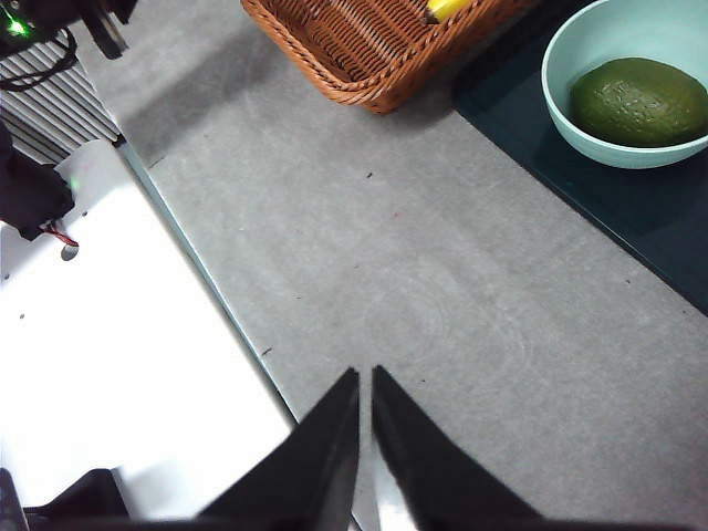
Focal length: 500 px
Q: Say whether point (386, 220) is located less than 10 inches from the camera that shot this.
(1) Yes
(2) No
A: 2
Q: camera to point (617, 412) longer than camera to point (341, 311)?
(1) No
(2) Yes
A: 1
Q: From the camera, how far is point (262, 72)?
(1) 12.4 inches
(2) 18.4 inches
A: 2
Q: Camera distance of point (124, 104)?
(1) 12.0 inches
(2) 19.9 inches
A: 2
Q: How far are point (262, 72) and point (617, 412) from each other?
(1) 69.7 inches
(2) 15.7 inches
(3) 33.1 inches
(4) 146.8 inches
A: 2
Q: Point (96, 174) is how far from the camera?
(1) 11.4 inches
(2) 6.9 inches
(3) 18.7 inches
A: 3
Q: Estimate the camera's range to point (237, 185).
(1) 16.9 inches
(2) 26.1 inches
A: 1
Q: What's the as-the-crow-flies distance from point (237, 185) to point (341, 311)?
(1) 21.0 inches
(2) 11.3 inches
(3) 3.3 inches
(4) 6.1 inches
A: 4
